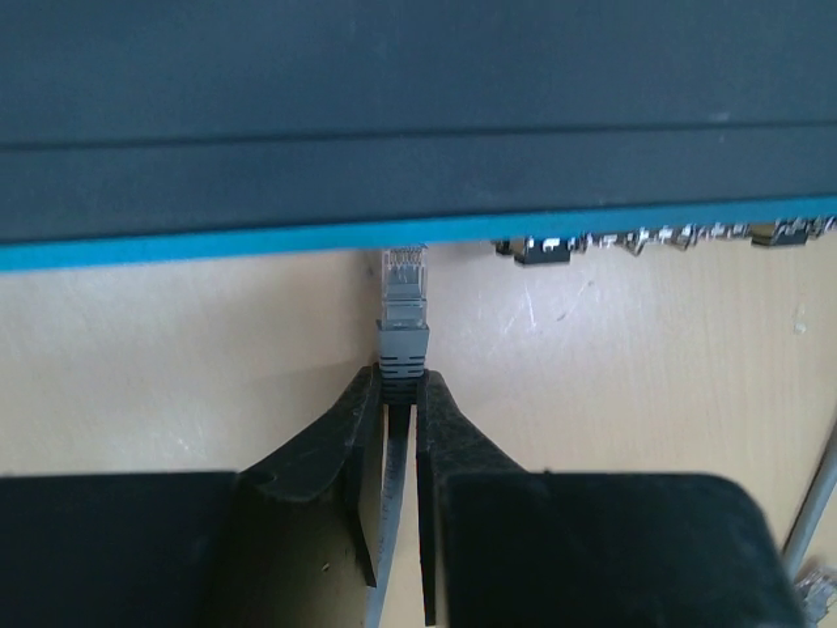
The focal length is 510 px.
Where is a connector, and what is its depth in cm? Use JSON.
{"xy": [402, 326], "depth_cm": 13.8}
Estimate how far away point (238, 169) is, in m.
0.089
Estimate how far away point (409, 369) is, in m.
0.139
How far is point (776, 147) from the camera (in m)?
0.110
